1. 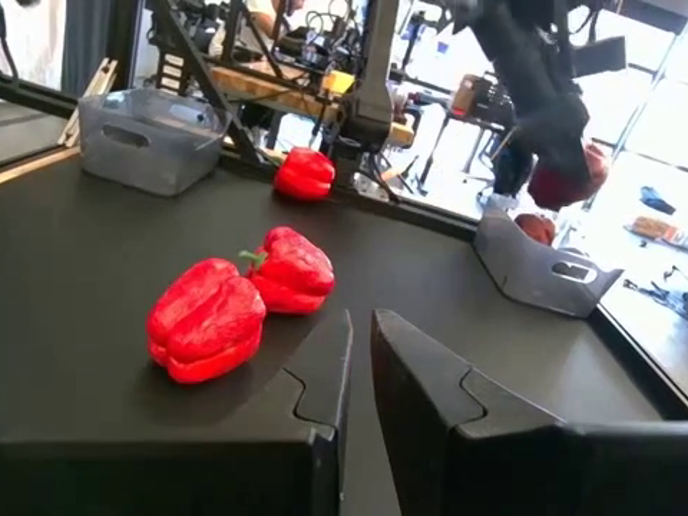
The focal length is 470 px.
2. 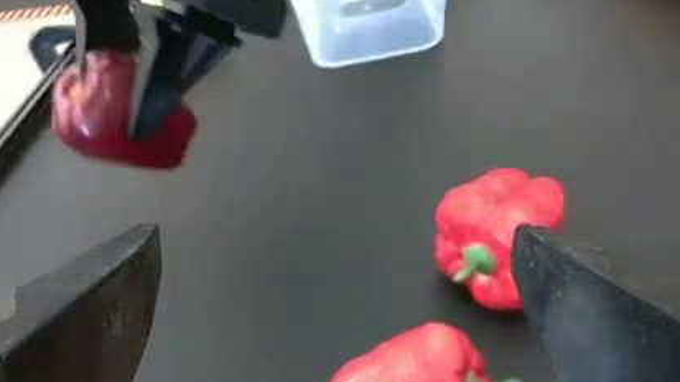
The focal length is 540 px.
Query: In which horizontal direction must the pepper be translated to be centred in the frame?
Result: left
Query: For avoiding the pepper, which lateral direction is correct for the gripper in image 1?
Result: right
